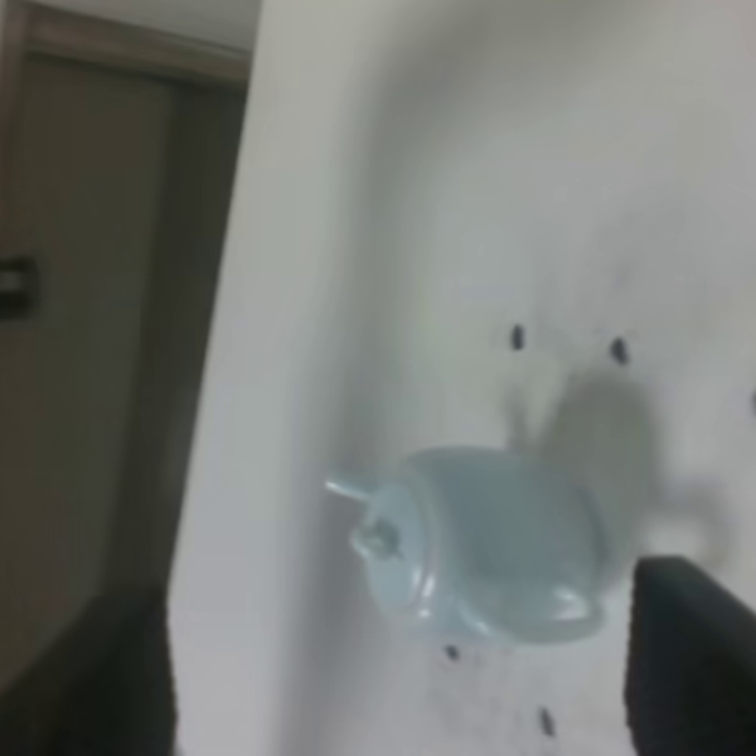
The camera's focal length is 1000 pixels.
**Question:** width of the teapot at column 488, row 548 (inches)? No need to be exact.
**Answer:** 4 in

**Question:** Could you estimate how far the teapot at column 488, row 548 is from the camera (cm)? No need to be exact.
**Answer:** 34 cm

